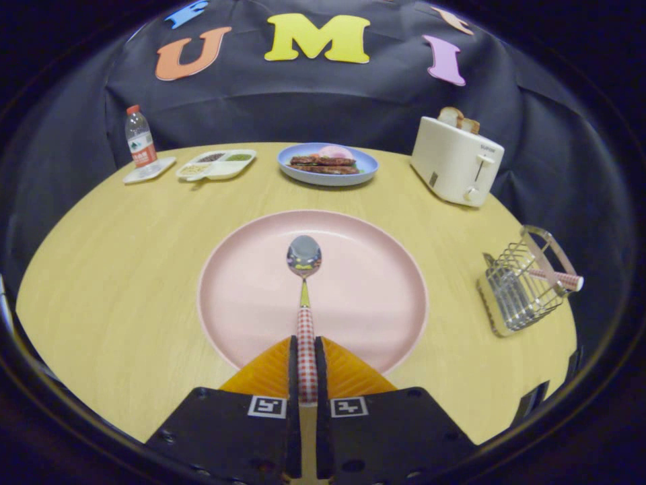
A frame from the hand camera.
(1) Find the depth of the round pink plate at x=254, y=296. Tell me briefly.
Solution: Approximately 17.9 cm.
(2) For my depth test, please say which of the black cloth wall at x=308, y=101 and pixel x=361, y=397 is the farther object. Tell me briefly.
Solution: That would be the black cloth wall at x=308, y=101.
(3) Estimate the distance that separates the round pink plate at x=254, y=296 and the black cloth wall at x=308, y=101. Tell me briefly.
Solution: The distance is about 68.2 cm.
(4) Given pixel x=367, y=387 and pixel x=184, y=134, return the one closer to the camera. Tell me briefly.
Solution: It looks like pixel x=367, y=387 is nearer.
(5) what is distance of pixel x=176, y=108 to the camera
Tell me briefly.
Solution: Roughly 48.6 cm from the viewpoint.
(6) How much distance separates the camera from pixel x=321, y=130? Tell me briefly.
Solution: I'd estimate 62.5 cm.
(7) Work out how far pixel x=243, y=273 is from the camera's viewpoint. Tell me briefly.
Solution: Estimated at 19.7 cm.
